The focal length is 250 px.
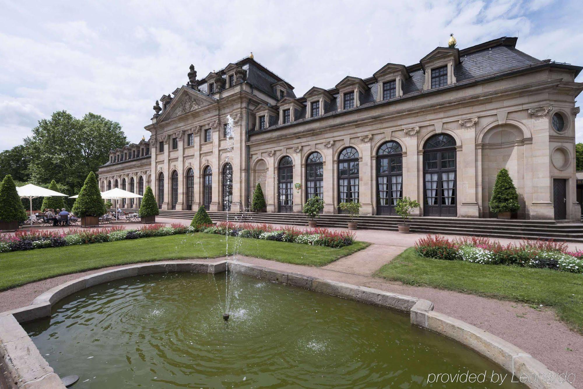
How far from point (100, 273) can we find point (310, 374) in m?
6.43

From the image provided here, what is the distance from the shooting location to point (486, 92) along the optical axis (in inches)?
595

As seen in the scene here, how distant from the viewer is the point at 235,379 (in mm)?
3262

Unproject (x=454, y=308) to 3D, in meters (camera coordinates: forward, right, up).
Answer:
(4.80, 3.06, -2.15)

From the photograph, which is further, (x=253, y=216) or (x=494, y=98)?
(x=253, y=216)

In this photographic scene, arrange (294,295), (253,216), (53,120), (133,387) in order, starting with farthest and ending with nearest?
(53,120) → (253,216) → (294,295) → (133,387)

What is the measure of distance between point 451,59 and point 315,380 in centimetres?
2009

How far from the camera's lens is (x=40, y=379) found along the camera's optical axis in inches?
107

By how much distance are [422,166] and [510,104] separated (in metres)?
5.62

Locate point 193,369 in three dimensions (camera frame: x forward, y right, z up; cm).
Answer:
(345, -132, -236)

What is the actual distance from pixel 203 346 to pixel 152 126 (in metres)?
37.8

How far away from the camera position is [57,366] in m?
3.52

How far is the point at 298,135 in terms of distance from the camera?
75.5 ft

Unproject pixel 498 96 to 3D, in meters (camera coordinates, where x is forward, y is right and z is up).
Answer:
(14.81, 12.01, 5.69)

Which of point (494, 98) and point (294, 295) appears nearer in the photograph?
point (294, 295)

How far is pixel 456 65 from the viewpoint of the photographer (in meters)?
17.5

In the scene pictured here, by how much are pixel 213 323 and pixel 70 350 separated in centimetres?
210

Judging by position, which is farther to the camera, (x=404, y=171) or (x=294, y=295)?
(x=404, y=171)

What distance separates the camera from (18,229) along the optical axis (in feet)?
56.8

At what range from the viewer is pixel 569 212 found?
14188 millimetres

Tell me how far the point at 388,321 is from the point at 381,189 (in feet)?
50.9

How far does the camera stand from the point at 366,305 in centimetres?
542

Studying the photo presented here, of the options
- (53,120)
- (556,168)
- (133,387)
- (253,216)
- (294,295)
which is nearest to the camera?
(133,387)
